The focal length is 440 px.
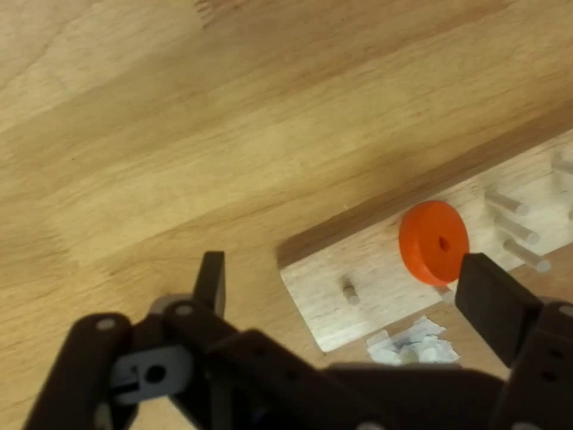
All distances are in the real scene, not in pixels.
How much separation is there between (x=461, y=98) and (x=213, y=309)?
0.161 metres

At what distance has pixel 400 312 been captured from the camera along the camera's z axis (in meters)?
0.233

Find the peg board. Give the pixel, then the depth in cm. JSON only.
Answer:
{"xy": [307, 295], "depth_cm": 22.6}

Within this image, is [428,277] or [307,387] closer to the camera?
[307,387]

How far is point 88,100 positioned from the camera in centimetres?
20.2

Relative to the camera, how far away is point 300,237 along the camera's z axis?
0.228 metres

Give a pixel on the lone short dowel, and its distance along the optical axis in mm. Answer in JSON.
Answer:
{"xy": [351, 294], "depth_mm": 221}

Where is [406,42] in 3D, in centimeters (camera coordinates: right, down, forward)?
(5.5, -7.9, 20.6)

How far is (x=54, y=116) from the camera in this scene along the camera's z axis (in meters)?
0.203

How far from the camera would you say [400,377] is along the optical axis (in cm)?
9.5

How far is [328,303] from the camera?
228 millimetres

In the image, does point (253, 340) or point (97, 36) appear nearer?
point (253, 340)

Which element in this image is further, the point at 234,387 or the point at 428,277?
the point at 428,277

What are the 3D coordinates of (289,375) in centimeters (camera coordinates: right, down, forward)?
(0.1, 3.1, 8.4)

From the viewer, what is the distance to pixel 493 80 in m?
0.214

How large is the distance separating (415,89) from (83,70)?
0.156m

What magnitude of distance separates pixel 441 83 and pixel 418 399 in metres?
0.165

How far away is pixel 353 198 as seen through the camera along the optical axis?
8.83 inches

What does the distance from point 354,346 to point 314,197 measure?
90 mm
